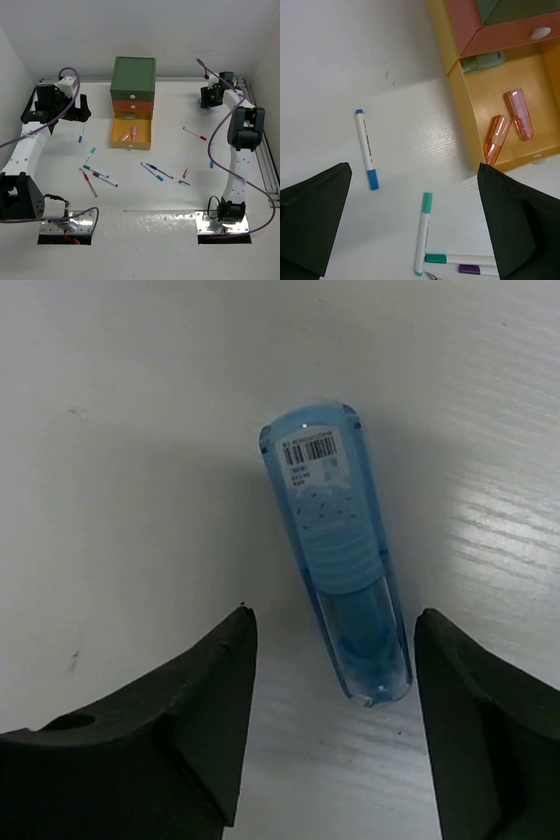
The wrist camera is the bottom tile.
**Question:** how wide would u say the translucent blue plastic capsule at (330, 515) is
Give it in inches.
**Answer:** About 1.0 inches, judging by the image.

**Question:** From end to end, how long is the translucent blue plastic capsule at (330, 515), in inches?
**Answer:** around 3.2 inches

